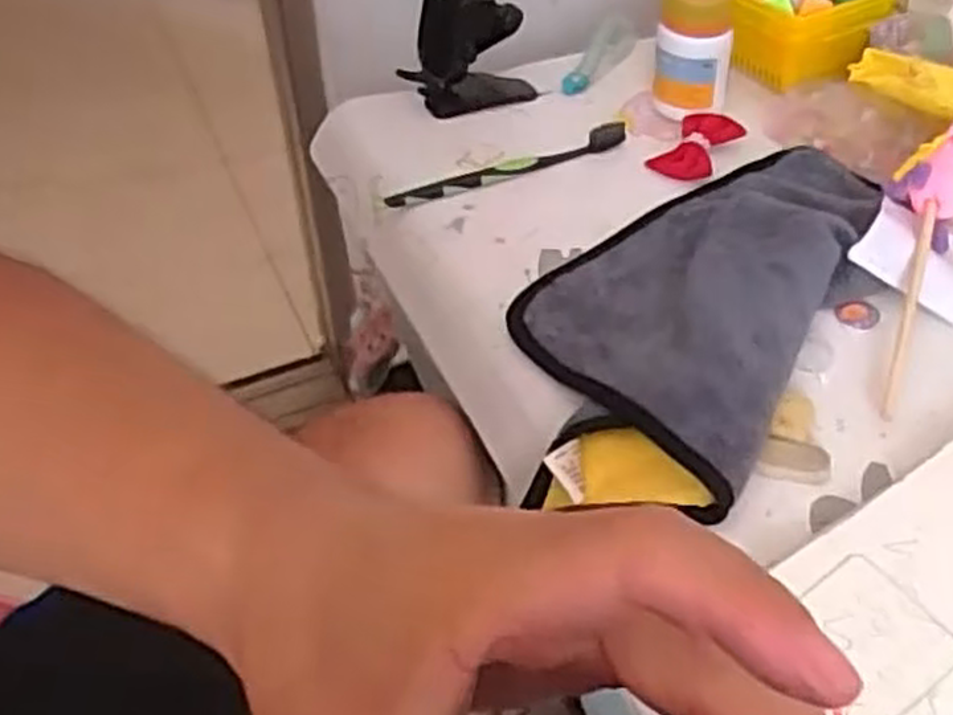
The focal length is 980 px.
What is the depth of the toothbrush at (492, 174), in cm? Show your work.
Opposite edges: (391, 208), (626, 131)
Physical size across the view ≈ 16.0 cm
Apparent size = √((626 − 391)² + (208 − 131)²) = 247 px
Distance = focal length × physical size ÷ apparent size = 980 × 16.0 ÷ 247 = 63.5 cm
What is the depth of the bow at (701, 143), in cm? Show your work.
Opposite edges: (726, 115), (668, 179)
Physical size across the view ≈ 5.7 cm
Apparent size = √((726 − 668)² + (179 − 115)²) = 86 px
Distance = focal length × physical size ÷ apparent size = 980 × 5.7 ÷ 86 = 65.0 cm
